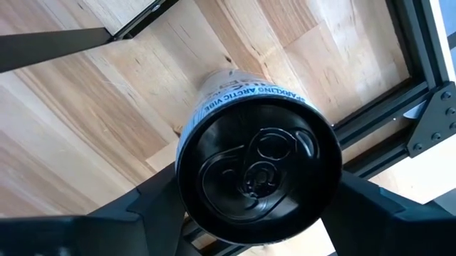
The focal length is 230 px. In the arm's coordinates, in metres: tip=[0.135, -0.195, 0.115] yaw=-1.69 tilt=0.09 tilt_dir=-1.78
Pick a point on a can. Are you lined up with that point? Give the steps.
Can: at (258, 156)
Where the gripper would land: (254, 167)
Offset right in the picture: about -0.004 m
Offset up in the picture: about 0.020 m
Picture right, in the arm's axes = (cos(yaw), sin(yaw)) = (cos(-1.69), sin(-1.69)) = (-0.119, -0.993)
Picture up, in the arm's axes = (-sin(yaw), cos(yaw)) = (0.993, -0.119)
Move = offset right * picture right + offset up * picture up = -0.004 * (-0.119, -0.993) + 0.020 * (0.993, -0.119) = (0.020, 0.002) m
New position = tip + move = (0.135, -0.195) + (0.020, 0.002) = (0.155, -0.193) m
Distance to move = sqrt(0.020^2 + 0.002^2) = 0.02010 m
Lined up (within 0.02 m)? 0.02010 >= 0.02, so no
